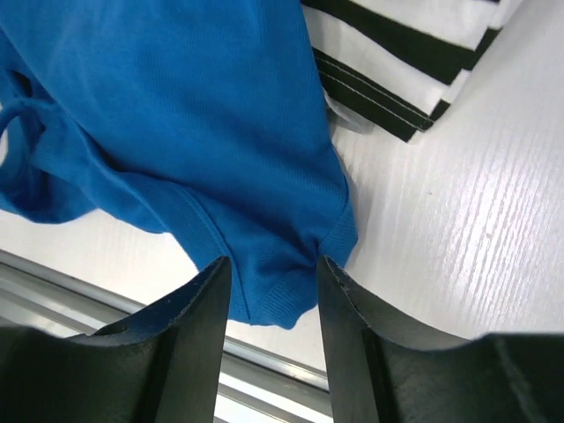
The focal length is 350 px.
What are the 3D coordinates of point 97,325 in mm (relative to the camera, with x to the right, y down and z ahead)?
(-161, 97, 298)

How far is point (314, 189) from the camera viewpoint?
0.194 meters

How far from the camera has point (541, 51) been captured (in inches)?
6.65

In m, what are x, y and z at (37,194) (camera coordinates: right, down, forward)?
(-0.201, -0.017, 0.280)

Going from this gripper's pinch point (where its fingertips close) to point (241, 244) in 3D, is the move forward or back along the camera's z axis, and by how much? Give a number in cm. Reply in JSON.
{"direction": "forward", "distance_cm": 4.8}

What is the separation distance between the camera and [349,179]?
209mm

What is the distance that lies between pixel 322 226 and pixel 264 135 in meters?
0.061

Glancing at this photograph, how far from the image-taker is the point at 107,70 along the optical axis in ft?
0.626

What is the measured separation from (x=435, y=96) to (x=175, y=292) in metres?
0.155

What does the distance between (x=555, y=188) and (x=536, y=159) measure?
0.69 inches

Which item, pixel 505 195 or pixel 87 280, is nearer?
pixel 505 195

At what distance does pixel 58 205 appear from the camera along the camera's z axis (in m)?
0.280

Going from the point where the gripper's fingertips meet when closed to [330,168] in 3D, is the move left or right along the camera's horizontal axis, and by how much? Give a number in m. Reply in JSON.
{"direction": "right", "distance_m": 0.032}

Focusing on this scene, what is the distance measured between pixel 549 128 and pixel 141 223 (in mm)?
244

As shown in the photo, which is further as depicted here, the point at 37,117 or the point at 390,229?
the point at 37,117

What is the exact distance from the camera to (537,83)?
0.171 metres

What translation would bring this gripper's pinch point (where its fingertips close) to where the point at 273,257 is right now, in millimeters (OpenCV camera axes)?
(-1, 4, 47)

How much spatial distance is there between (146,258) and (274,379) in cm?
13.4

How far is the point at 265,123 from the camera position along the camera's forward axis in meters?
0.184

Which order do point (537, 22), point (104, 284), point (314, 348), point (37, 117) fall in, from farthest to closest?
1. point (104, 284)
2. point (37, 117)
3. point (314, 348)
4. point (537, 22)

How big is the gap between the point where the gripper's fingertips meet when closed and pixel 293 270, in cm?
5.2

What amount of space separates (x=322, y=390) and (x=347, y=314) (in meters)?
0.180

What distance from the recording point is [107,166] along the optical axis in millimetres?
212

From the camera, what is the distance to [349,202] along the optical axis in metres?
0.198

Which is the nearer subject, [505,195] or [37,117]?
[505,195]

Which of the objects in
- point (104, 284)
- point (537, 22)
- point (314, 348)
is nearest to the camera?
point (537, 22)

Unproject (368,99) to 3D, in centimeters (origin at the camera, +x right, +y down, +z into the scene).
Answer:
(4.6, -6.1, 18.2)
